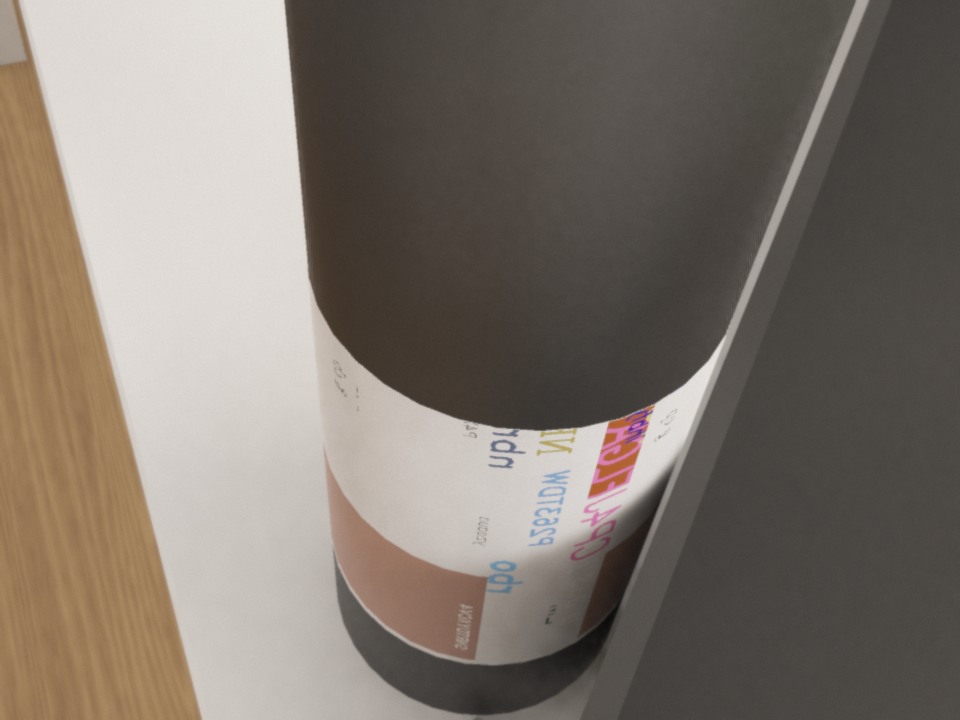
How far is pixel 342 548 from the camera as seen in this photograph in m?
0.30

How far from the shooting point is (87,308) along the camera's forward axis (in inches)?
60.94

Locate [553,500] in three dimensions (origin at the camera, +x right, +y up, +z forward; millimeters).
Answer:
(15, -28, 233)

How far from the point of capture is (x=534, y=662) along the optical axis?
0.31 m

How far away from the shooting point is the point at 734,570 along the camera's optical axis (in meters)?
0.37

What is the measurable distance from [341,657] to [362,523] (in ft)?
0.30

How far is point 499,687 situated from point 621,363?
0.15 m

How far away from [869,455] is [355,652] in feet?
0.60

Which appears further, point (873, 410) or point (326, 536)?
point (873, 410)

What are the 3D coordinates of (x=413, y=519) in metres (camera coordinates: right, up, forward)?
(-0.014, -0.034, 0.249)

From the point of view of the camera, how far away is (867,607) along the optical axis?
0.36m

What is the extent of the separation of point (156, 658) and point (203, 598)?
1.00 metres

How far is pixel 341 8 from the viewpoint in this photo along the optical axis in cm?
15.4

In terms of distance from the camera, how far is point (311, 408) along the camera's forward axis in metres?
0.39

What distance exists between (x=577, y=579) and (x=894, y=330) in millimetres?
212

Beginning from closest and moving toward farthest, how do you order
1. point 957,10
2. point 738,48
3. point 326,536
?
point 738,48 < point 326,536 < point 957,10

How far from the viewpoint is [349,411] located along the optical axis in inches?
9.29

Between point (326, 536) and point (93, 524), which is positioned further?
point (93, 524)

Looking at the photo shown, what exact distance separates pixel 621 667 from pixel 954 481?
0.21 meters

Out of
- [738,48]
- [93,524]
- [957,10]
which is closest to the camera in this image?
[738,48]

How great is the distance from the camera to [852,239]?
1.483ft

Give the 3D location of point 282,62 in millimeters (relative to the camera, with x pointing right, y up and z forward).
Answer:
(-84, 127, 495)
